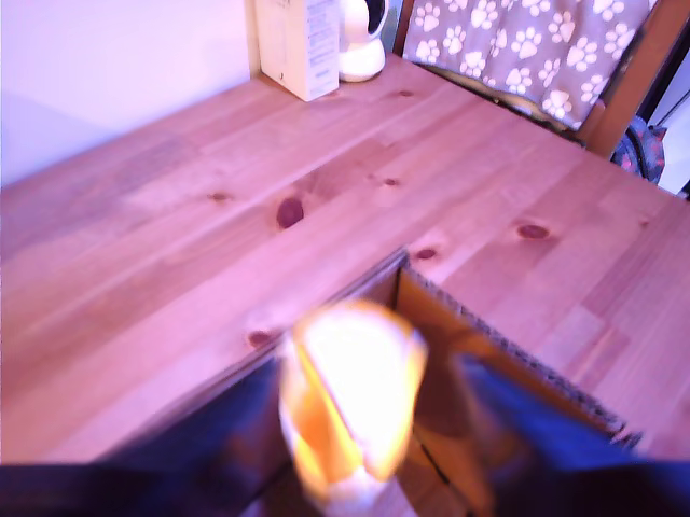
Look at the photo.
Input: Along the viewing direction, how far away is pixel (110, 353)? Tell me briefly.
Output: The distance from the camera to pixel (110, 353) is 36.5 cm.
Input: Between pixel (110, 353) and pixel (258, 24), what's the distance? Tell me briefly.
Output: Pixel (258, 24) lies at a distance from pixel (110, 353) of about 40.5 cm.
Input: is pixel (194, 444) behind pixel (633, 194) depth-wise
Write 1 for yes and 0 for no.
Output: 0
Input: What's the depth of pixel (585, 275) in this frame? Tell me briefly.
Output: Pixel (585, 275) appears at a camera distance of 42.8 cm.
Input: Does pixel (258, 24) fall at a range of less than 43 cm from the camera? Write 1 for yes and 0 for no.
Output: 0
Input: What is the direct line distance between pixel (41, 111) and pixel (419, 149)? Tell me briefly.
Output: Between pixel (41, 111) and pixel (419, 149), the distance is 38.0 cm.
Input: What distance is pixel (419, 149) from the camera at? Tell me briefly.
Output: Along the camera's viewing axis, pixel (419, 149) is 53.8 cm out.
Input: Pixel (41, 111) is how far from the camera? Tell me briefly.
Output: From the viewpoint of this photo, pixel (41, 111) is 46.7 cm away.
